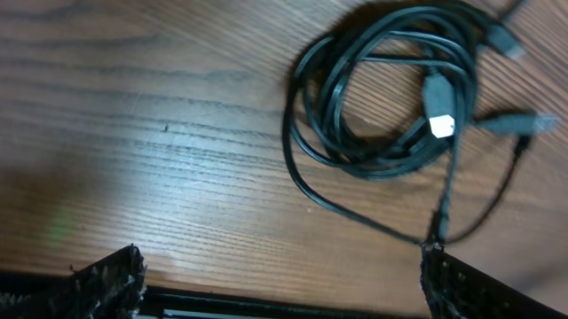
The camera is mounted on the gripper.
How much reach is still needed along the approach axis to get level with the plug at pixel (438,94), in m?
0.097 m
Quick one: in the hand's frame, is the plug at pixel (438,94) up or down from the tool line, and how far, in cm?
3.3 cm up
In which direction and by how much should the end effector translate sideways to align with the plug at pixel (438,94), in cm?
9.1 cm right
